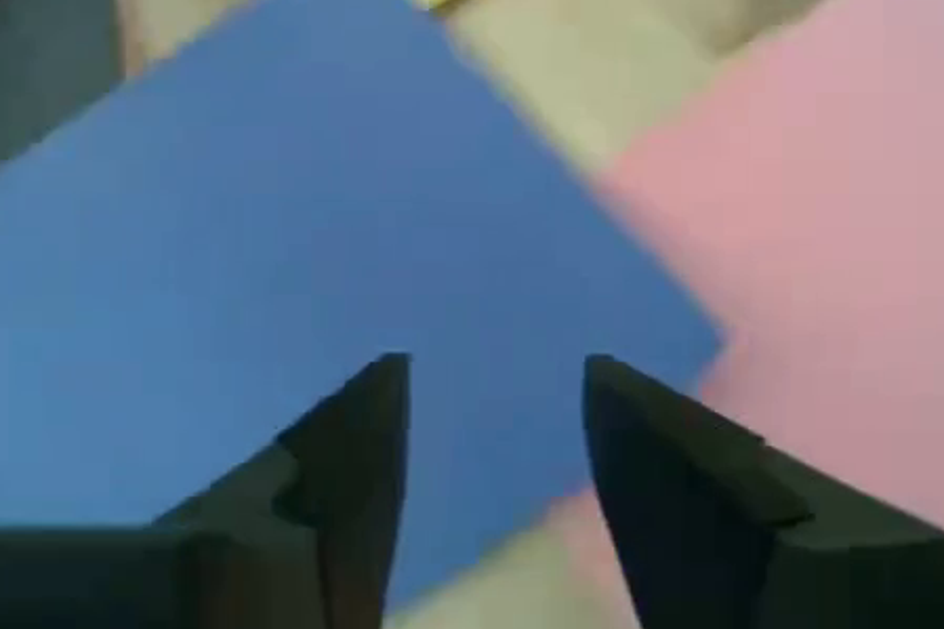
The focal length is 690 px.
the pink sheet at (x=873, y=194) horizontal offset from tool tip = right: 9.5 centimetres
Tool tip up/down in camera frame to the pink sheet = up
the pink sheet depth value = 16.6 centimetres
